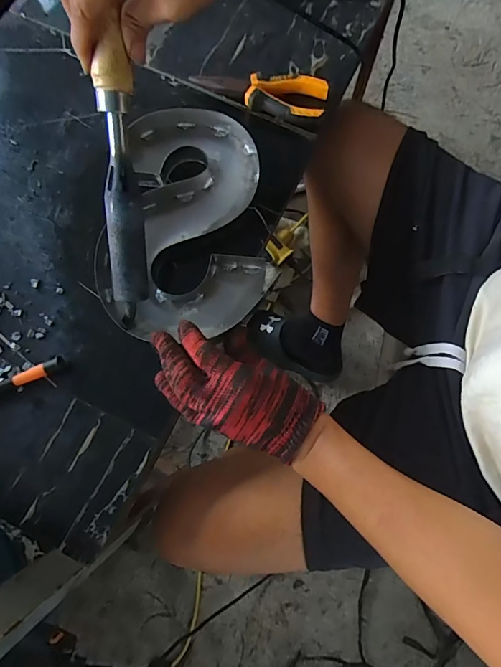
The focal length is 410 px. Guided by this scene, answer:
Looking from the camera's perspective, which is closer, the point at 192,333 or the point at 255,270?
the point at 192,333

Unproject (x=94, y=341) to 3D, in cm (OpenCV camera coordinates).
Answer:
(-15.9, 0.8, 41.5)

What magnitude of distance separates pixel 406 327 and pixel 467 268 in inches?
4.52

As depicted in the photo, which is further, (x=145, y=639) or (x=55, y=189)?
(x=145, y=639)

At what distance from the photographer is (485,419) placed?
398mm

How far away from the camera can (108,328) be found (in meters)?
0.417

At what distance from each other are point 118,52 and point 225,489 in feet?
1.321

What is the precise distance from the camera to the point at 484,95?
116.8 centimetres

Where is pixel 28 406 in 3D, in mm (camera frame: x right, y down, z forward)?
(-219, 72, 403)

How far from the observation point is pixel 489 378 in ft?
1.218

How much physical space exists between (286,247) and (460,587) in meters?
0.697

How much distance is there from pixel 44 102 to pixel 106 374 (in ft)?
1.071

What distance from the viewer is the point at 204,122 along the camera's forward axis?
0.460 m

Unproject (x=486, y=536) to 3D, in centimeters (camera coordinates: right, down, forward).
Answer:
(18.4, 15.9, 32.0)

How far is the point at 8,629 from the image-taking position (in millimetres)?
401

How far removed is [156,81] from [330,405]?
74.1cm

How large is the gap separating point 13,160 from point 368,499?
507 millimetres

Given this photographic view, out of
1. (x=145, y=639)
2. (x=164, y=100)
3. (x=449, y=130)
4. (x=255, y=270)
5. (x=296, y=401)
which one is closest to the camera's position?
(x=296, y=401)

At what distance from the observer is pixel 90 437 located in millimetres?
398

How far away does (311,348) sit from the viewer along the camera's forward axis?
3.038ft

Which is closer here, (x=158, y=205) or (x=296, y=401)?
(x=296, y=401)

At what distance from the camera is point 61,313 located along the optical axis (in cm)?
42.2

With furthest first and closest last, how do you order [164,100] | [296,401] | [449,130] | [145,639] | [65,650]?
[449,130], [145,639], [65,650], [164,100], [296,401]
